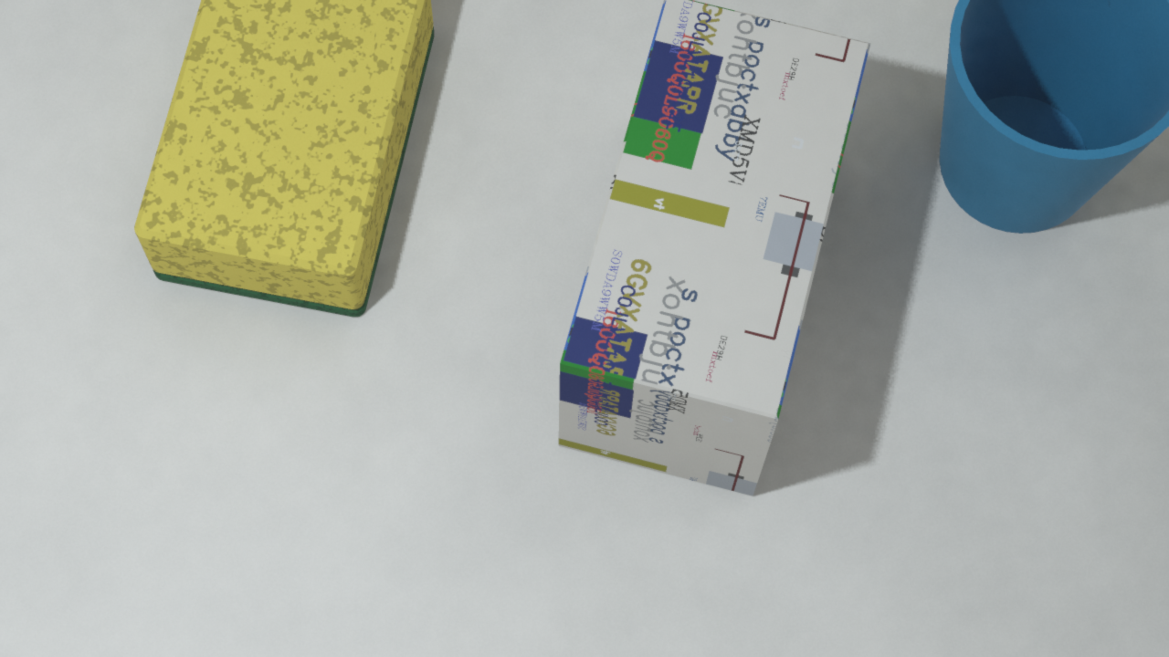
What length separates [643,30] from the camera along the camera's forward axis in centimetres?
70.5

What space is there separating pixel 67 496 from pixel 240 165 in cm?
11.4

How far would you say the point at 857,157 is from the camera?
2.262 ft

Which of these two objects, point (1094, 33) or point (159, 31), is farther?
point (159, 31)

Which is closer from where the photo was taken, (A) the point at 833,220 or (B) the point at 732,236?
(B) the point at 732,236

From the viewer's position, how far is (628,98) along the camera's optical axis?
696 mm

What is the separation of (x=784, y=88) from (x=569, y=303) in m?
0.11

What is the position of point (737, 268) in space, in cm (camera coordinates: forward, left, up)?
(59.1, -4.3, 1.7)

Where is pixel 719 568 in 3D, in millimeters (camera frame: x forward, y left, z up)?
(641, -41, -73)

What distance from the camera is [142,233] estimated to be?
2.087 ft

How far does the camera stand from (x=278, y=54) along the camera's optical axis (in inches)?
25.85

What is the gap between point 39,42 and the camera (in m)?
0.70

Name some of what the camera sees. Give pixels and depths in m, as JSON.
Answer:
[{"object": "box", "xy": [709, 245], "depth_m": 0.593}]

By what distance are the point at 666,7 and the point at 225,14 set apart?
0.469 feet

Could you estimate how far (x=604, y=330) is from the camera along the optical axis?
1.915 ft

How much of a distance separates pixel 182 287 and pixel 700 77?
0.18m

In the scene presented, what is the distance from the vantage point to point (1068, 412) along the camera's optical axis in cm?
66.0

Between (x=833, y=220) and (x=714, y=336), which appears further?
(x=833, y=220)
